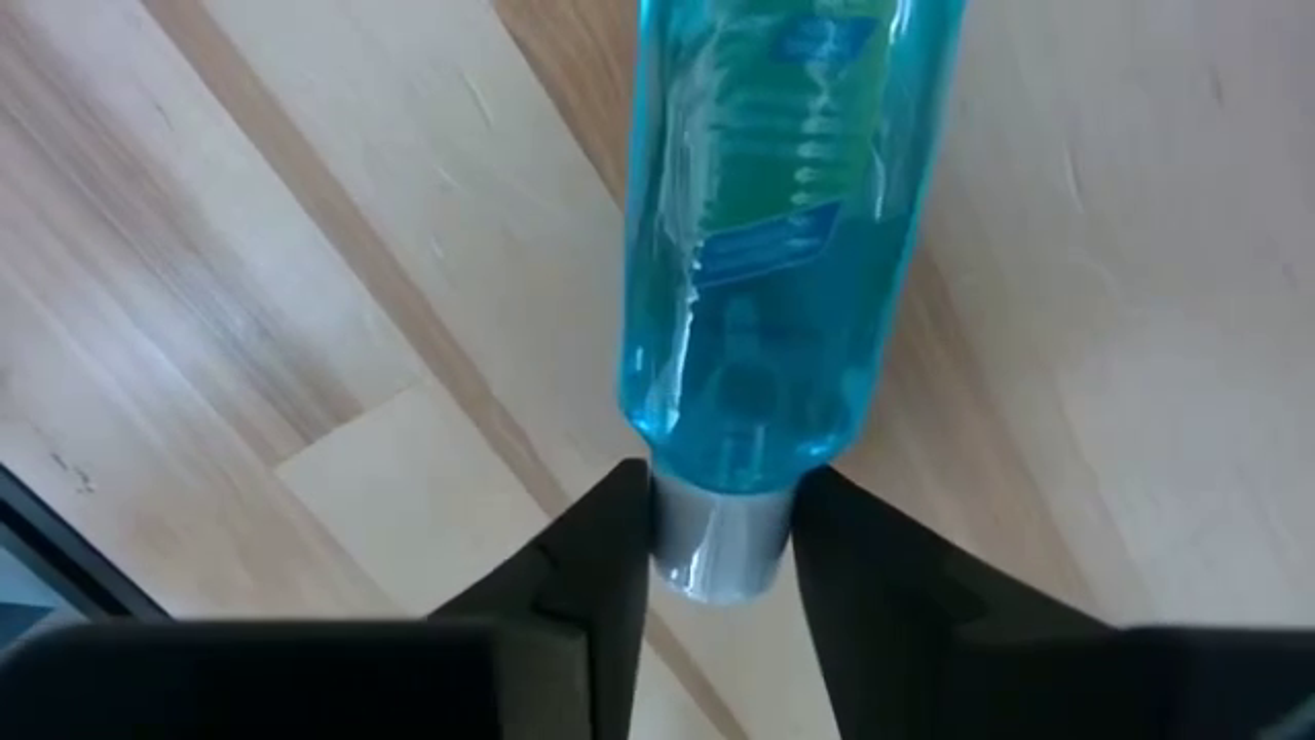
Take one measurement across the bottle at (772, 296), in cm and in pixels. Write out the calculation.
Physical size ≈ 3.3 cm
Endpoints: (626, 286), (894, 306)
Size in pixels = sqrt((894 - 626)^2 + (306 - 286)^2) = 269 px
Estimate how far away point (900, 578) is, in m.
0.067
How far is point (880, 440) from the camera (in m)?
0.107
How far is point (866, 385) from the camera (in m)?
0.085
